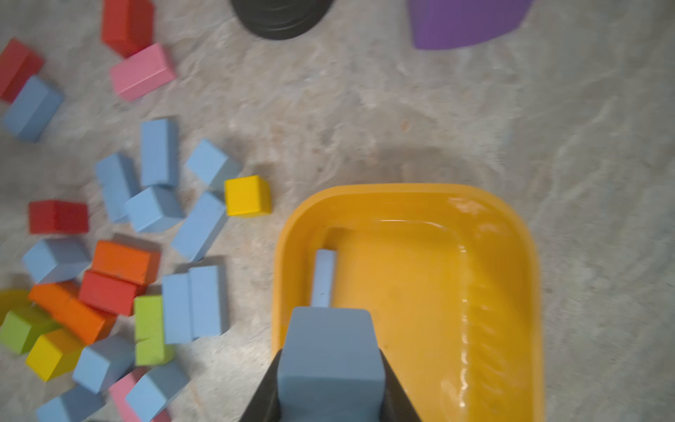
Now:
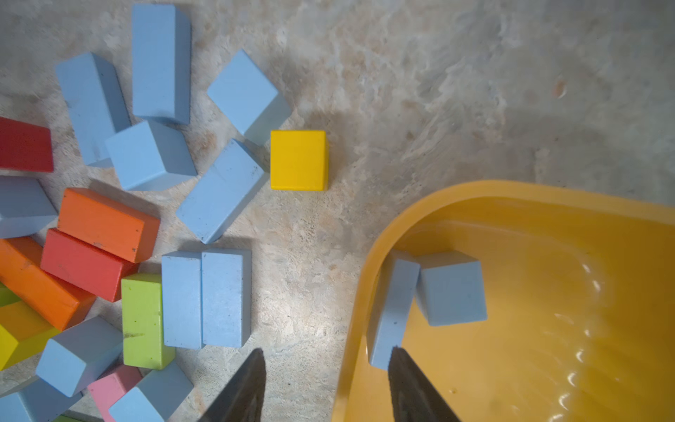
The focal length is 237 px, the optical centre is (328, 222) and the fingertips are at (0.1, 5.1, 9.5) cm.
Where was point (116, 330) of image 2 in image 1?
[130, 342]
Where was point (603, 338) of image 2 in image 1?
[472, 282]
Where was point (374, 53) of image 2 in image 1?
[289, 125]
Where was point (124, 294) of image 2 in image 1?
[137, 310]
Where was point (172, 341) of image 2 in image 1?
[171, 340]
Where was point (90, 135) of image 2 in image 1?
[115, 202]
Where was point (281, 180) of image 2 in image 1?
[234, 209]
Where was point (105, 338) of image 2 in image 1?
[123, 347]
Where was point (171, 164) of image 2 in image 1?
[166, 211]
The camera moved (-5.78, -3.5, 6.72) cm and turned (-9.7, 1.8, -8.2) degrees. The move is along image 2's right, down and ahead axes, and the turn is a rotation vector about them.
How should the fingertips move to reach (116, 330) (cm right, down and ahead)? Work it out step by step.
Match in image 1: (130, 342)
Lens distortion: small
Without the rotation = (130, 342) rotated by (9.7, -1.8, 8.2) degrees = (117, 270)
Parallax in y = 270 − 330 = -60 px
Pixels from centre = 270 − 222 = 48 px
Depth = (focal length × move down − pixels from centre × move ahead) ÷ parallax = (237 × (-3.5) − 48 × 6.72) ÷ (-60) = (-829.5 − 322.56) ÷ (-60) = -1152.06 ÷ (-60) = 19.2 cm
Right of the camera ≈ -17.2 cm
Down from the camera ≈ 8.1 cm
Offset = (right, down, depth) − fingertips = (-17.2, 8.1, 19.2) − (0.1, 5.1, 9.5) = (-17.3, 3.0, 9.7) cm
If I closed now, would that point be between the fingertips? no
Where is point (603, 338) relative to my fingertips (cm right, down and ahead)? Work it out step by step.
Match in image 1: (472, 282)
Lens distortion: small
Without the rotation = (472, 282) rotated by (9.7, -1.8, 8.2) degrees = (451, 258)
Parallax in x = 451 − 603 = -152 px
Pixels from centre = 451 − 328 = 123 px
Depth = (focal length × move right − pixels from centre × move ahead) ÷ parallax = (237 × (-5.78) − 123 × 6.72) ÷ (-152) = (-1369.86 − 826.56) ÷ (-152) = -2196.42 ÷ (-152) = 14.5 cm
Right of the camera ≈ 17.0 cm
Down from the camera ≈ 6.6 cm
Offset = (right, down, depth) − fingertips = (17.0, 6.6, 14.5) − (0.1, 5.1, 9.5) = (16.9, 1.5, 5.0) cm
If I closed now, would that point be between the fingertips? no
